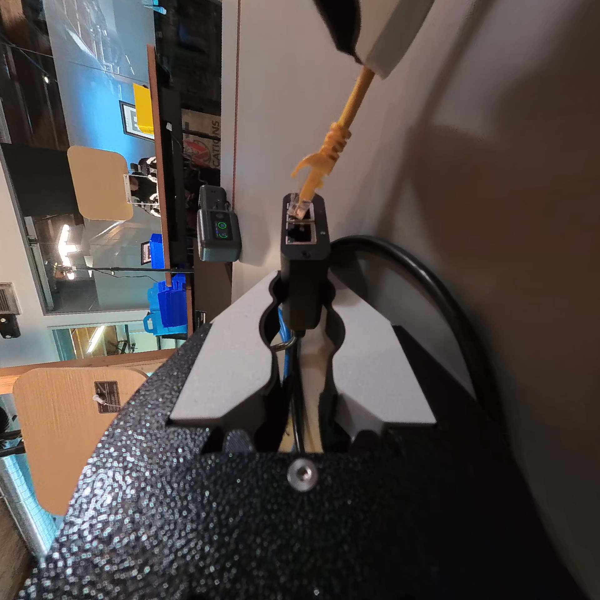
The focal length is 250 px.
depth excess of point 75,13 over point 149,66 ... 128 cm
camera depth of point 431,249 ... 10 cm
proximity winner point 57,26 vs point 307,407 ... point 307,407
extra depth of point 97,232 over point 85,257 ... 181 cm
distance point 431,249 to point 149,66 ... 173 cm
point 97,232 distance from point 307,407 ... 407 cm
